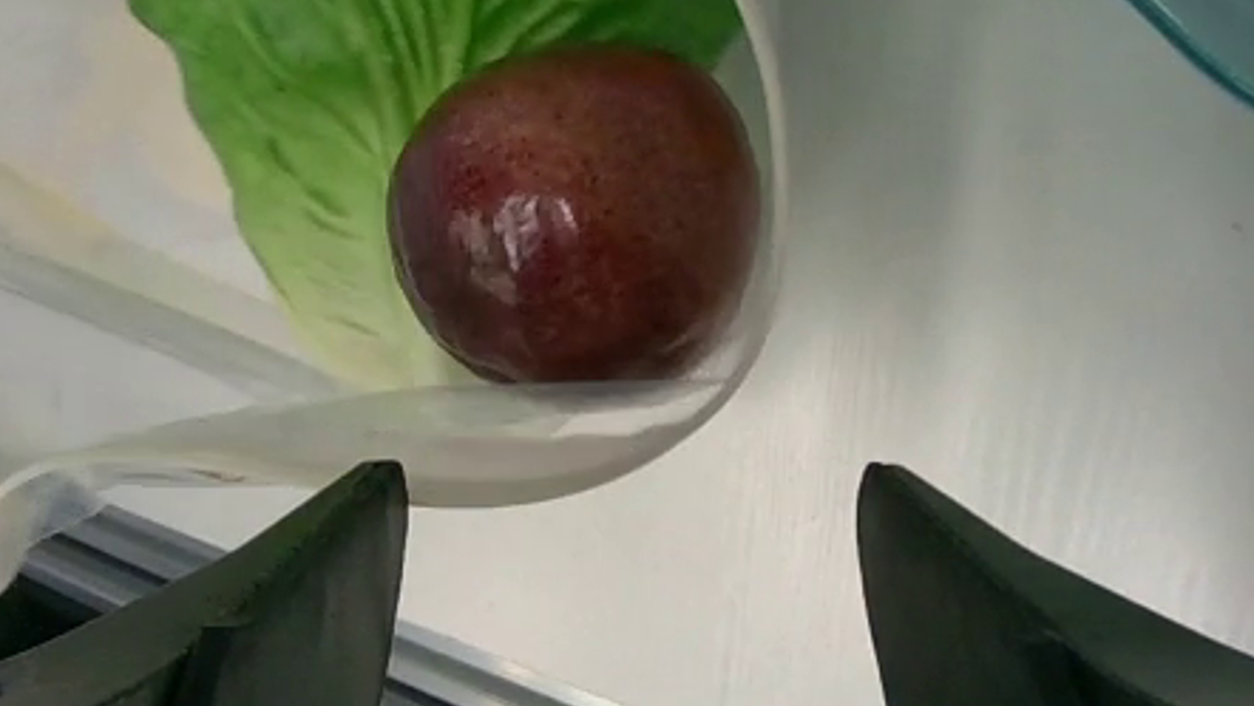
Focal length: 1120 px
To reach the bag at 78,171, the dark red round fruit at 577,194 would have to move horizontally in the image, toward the left.
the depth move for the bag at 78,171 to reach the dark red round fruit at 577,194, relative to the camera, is closer
